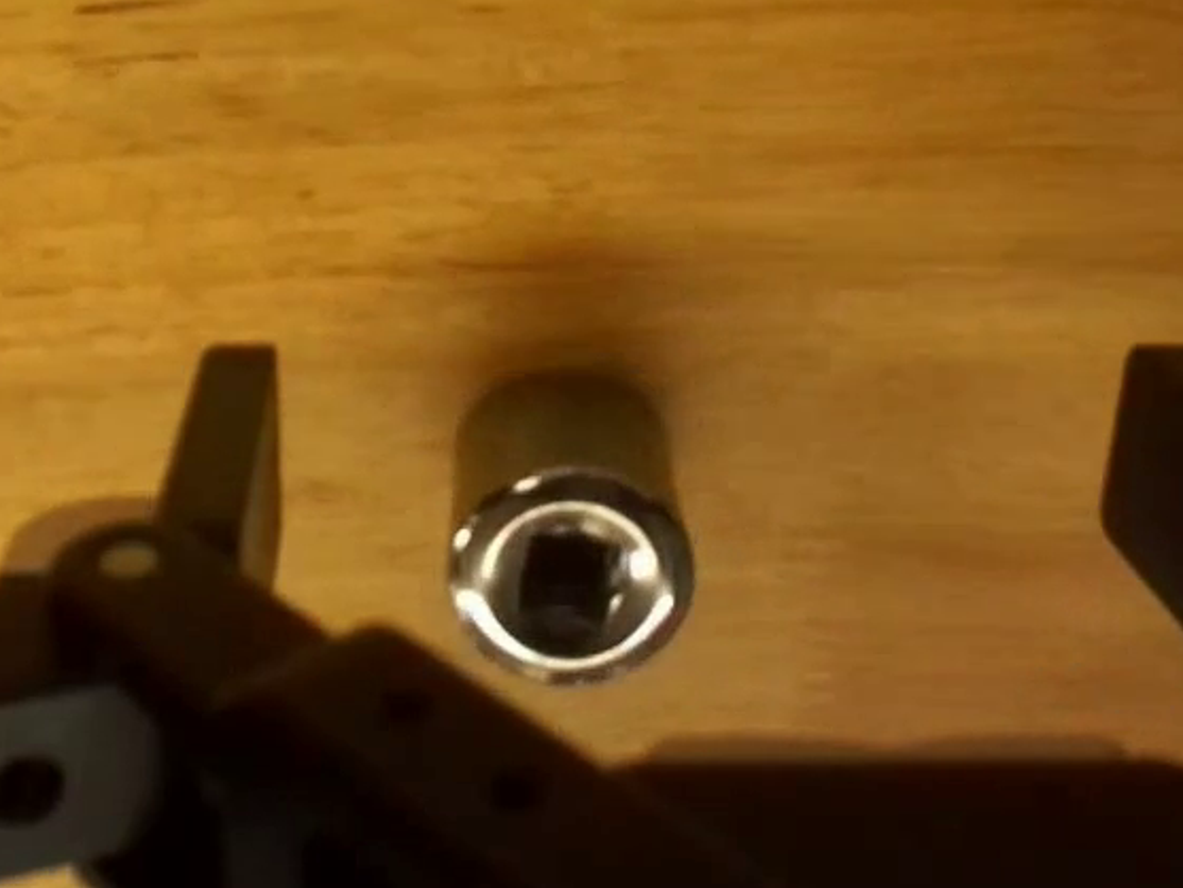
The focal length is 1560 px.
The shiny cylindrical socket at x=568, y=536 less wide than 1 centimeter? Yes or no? No
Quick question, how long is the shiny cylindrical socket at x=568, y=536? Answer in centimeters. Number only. 3.6
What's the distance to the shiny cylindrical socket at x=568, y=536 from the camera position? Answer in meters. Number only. 0.168
